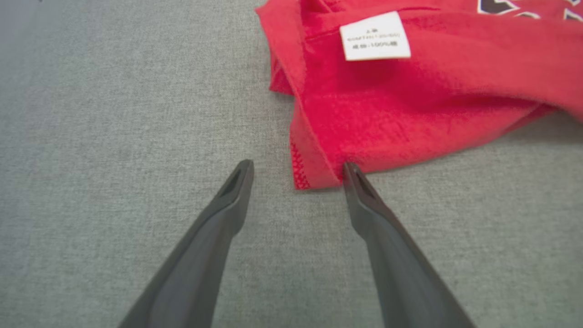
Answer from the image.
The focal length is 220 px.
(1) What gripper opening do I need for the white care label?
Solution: roughly 0.027 metres
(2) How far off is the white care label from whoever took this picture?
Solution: roughly 0.096 metres
